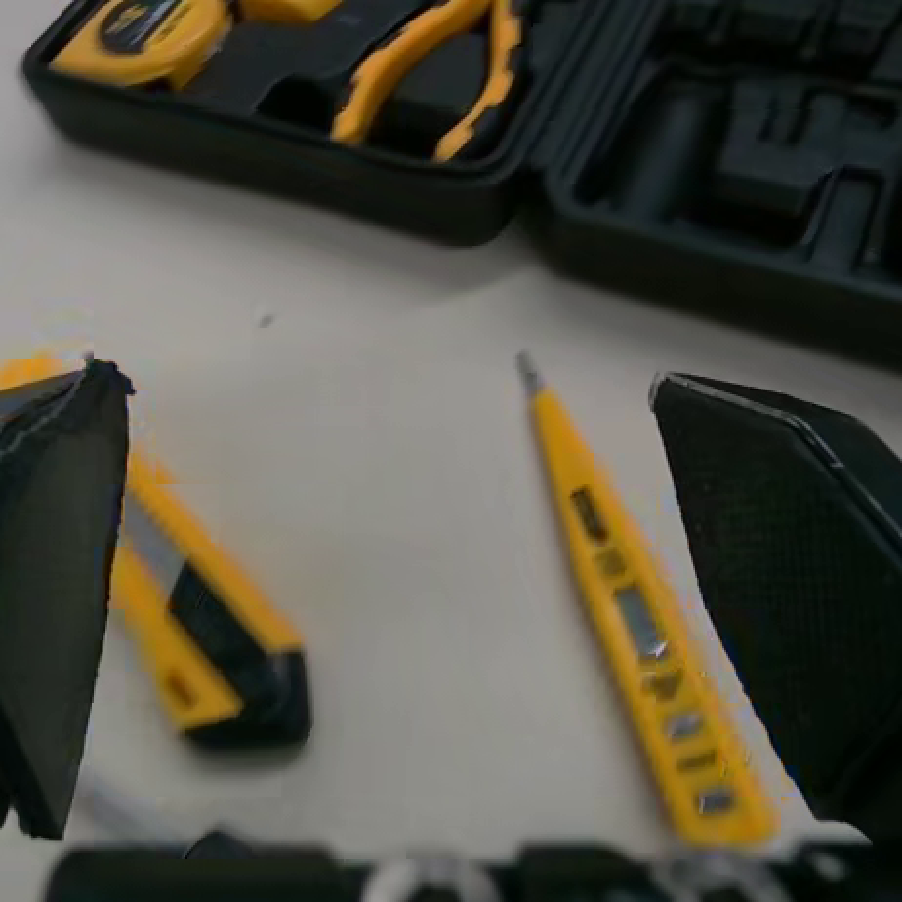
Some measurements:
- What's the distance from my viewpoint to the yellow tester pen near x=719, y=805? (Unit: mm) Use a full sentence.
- Seen from the camera, the yellow tester pen near x=719, y=805 lies at a depth of 155 mm.
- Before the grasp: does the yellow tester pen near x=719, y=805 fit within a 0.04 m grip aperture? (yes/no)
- yes
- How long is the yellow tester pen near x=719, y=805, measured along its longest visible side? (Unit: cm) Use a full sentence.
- From one end to the other, the yellow tester pen near x=719, y=805 is roughly 11.7 cm.
